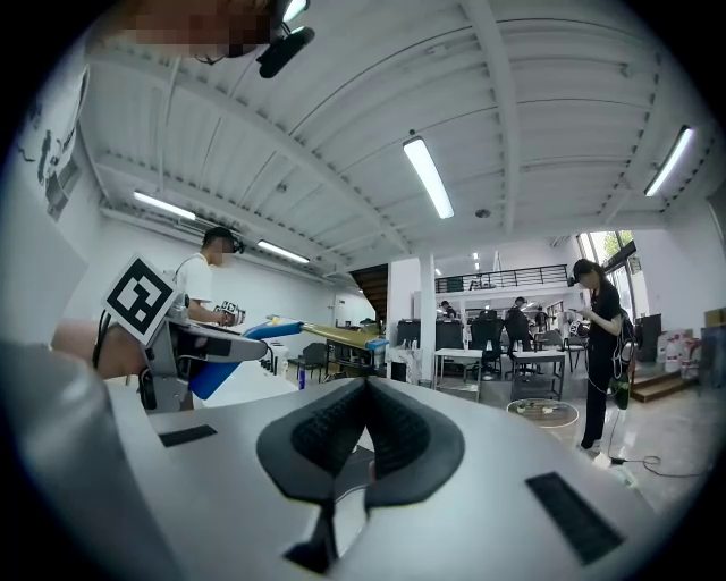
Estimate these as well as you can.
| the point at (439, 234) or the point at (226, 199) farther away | the point at (439, 234) |
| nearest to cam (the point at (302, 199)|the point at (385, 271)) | the point at (302, 199) |
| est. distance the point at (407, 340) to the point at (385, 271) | 2.22 m |
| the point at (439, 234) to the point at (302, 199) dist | 2.73 m |
